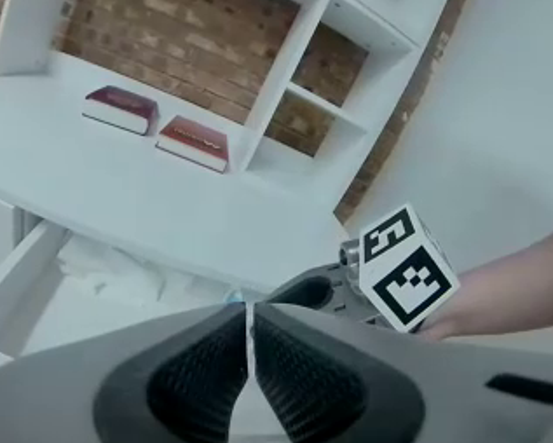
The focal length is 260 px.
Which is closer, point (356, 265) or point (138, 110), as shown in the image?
point (356, 265)

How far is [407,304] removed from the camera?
0.206 metres

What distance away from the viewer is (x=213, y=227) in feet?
1.305

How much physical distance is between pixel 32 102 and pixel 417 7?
1020mm

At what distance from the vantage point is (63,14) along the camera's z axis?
0.528 meters

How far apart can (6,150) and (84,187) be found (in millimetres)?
143

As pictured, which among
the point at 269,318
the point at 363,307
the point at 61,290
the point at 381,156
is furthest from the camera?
the point at 381,156

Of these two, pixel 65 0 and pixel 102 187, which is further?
pixel 65 0

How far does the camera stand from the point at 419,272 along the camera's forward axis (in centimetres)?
19.9

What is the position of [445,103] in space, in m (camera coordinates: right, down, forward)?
(0.629, -0.405, 0.823)

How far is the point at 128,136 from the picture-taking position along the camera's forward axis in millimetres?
507

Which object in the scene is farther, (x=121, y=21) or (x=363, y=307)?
(x=121, y=21)

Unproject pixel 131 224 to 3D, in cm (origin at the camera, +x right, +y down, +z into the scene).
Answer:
(-18.2, 0.8, 30.7)

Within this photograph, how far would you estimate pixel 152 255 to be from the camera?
0.296 metres

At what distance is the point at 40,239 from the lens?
26.6 cm

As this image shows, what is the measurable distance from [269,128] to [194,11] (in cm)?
46.9

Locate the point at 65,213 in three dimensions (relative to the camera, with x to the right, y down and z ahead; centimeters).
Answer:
(-24.5, -0.1, 25.4)

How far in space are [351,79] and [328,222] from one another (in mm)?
559

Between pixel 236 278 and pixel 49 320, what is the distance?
250mm

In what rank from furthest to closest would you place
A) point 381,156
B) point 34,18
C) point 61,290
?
1. point 381,156
2. point 34,18
3. point 61,290

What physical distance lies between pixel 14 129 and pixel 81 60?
0.462 metres

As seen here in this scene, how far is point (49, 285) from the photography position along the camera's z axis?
11.58 inches

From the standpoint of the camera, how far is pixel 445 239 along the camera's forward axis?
2.453ft
